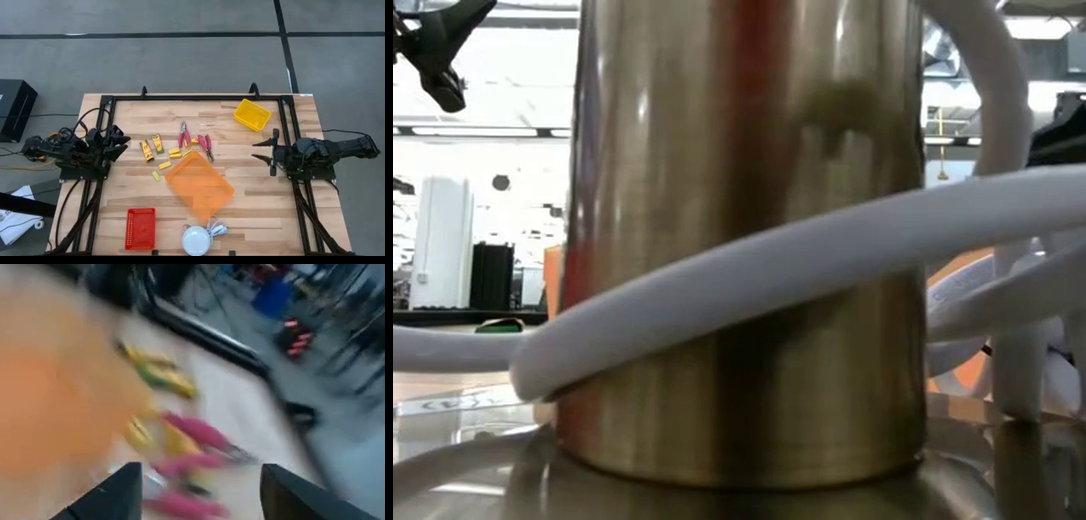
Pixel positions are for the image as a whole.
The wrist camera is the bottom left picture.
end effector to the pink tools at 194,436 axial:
28.3 centimeters
